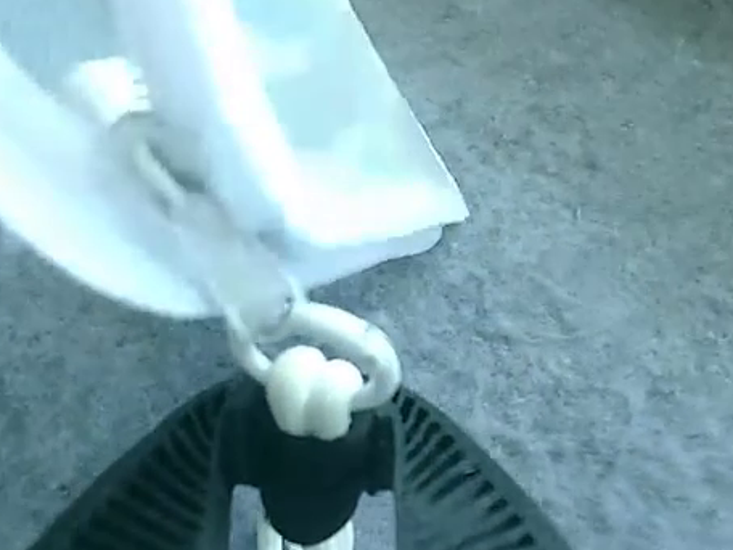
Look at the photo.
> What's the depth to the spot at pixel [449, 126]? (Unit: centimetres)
28.4 cm.
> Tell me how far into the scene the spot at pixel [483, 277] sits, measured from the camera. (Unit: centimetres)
24.6 cm.
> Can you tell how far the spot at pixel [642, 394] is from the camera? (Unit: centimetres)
22.8 cm.
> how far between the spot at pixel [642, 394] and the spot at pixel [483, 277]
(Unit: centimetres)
6.1 cm.
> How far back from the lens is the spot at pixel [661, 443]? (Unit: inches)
8.7 in.
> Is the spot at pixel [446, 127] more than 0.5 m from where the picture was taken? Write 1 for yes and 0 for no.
0
